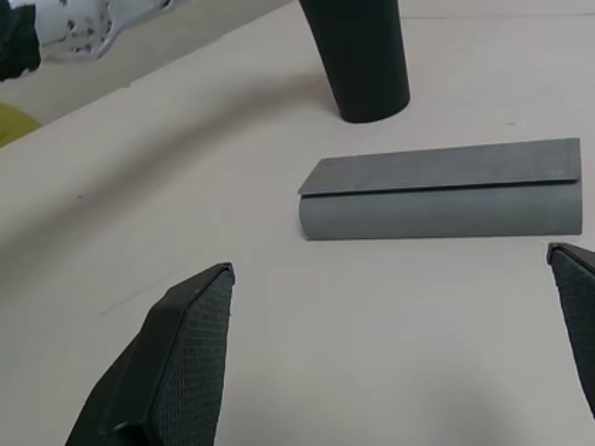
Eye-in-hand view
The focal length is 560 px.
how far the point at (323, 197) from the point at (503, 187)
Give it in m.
0.103
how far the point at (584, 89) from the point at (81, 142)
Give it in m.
0.495
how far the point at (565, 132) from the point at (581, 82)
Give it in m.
0.077
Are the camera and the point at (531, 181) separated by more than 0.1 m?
yes
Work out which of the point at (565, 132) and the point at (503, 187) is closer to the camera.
point at (503, 187)
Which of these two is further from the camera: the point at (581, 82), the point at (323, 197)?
point at (581, 82)
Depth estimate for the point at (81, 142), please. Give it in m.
0.618
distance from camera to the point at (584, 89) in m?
0.387
